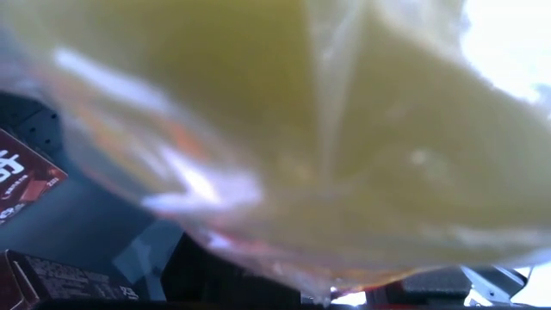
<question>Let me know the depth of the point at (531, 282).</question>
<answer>about 0.392 m</answer>
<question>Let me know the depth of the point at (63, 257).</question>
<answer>about 0.260 m</answer>
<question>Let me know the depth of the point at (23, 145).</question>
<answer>about 0.241 m</answer>
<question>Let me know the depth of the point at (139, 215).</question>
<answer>about 0.294 m</answer>
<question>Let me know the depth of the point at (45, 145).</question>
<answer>about 0.287 m</answer>
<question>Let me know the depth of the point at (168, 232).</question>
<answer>about 0.288 m</answer>
